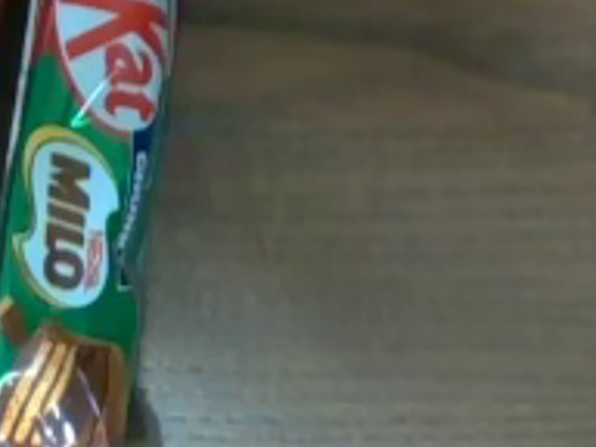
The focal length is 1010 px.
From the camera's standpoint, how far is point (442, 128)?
0.187 meters

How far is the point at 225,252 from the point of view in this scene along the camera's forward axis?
18.1 cm

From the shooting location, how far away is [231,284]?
181mm

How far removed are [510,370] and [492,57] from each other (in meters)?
0.056

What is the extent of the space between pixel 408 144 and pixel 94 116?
61 millimetres

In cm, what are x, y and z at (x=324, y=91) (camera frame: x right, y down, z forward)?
(0.4, -2.3, 18.3)

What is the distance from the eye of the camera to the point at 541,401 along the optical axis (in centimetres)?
19.1

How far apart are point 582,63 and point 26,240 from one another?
104 mm

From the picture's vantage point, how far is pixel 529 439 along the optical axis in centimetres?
19.0

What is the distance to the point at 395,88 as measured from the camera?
185 mm

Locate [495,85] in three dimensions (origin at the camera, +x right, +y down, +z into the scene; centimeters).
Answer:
(3.4, -2.4, 18.8)

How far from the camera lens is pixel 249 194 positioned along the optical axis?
0.595 feet

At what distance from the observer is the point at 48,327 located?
0.489ft

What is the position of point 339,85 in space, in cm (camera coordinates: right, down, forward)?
(0.6, -2.4, 18.4)

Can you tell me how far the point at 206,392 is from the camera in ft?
0.594
